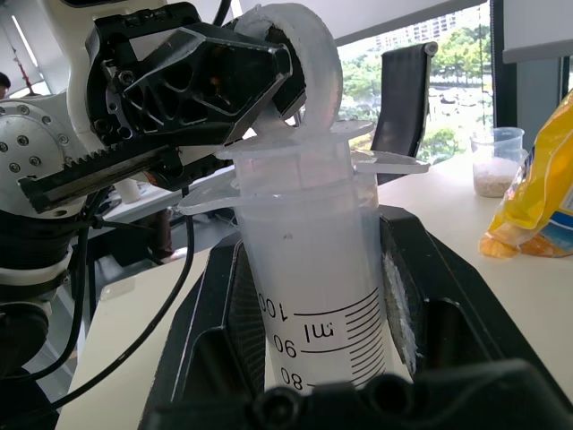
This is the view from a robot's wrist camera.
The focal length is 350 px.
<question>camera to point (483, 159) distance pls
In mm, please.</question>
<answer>Approx. 525mm.</answer>
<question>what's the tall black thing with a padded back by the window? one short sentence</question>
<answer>It's an office chair.</answer>
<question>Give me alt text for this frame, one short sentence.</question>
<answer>A gripper holds a large clear syringe while another robot arm reaches in at its top, in a bright office.</answer>
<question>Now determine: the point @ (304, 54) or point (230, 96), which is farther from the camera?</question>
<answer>Point (230, 96).</answer>
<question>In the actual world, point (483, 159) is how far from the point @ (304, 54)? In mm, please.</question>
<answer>Approx. 543mm.</answer>
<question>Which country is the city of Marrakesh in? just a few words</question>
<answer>Morocco</answer>
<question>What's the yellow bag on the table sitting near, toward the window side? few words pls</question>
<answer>a clear plastic cup</answer>
